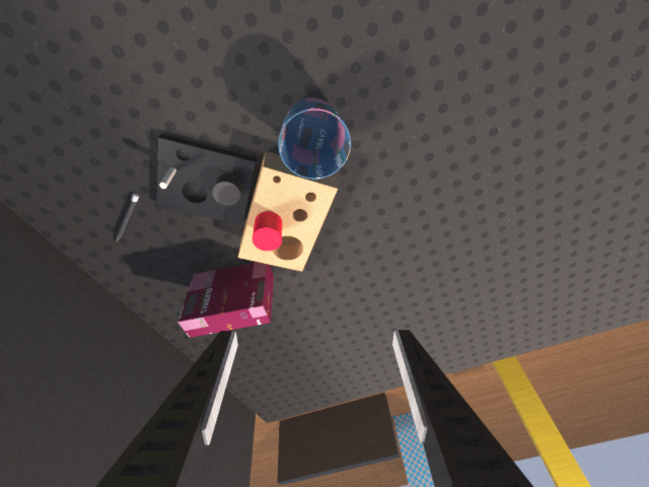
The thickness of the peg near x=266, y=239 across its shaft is 0.040 meters.
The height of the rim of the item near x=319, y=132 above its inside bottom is 0.072 meters.
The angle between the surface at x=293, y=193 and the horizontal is 0°.
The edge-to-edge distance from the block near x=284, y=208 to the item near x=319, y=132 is 0.017 meters.
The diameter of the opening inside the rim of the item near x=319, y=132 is 0.082 meters.
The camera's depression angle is 52°.
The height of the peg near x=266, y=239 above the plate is 0.041 meters.
